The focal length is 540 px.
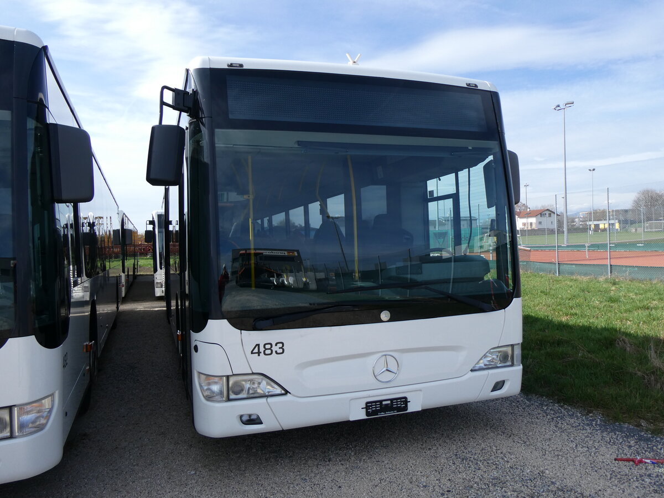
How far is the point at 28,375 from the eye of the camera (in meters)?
2.95

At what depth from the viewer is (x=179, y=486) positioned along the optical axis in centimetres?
357

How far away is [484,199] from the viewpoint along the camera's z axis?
163 inches

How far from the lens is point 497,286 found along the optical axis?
4047 mm

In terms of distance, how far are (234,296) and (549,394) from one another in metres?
3.57

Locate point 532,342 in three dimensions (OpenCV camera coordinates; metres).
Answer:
(2.70, 1.26, 7.28)

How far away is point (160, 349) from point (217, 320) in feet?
18.0

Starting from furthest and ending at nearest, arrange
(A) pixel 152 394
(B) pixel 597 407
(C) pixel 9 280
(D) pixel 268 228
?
(A) pixel 152 394, (B) pixel 597 407, (D) pixel 268 228, (C) pixel 9 280

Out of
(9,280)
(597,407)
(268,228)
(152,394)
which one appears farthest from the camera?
(152,394)

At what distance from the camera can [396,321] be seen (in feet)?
12.2

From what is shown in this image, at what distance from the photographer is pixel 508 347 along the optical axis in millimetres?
4102

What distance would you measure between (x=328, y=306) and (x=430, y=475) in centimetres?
134

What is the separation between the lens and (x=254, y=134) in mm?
3576

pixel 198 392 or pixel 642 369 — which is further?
pixel 642 369

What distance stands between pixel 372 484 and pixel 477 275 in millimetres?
1642

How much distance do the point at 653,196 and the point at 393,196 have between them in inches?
725

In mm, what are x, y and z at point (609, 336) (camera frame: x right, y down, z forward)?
(3678, 1162, 7156)

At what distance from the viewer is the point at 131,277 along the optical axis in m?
20.5

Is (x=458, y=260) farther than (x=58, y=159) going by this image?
Yes

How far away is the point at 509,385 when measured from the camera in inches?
161

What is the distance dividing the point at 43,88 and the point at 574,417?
15.8 ft

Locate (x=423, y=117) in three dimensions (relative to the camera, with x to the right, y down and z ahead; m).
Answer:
(0.68, -0.98, 4.02)
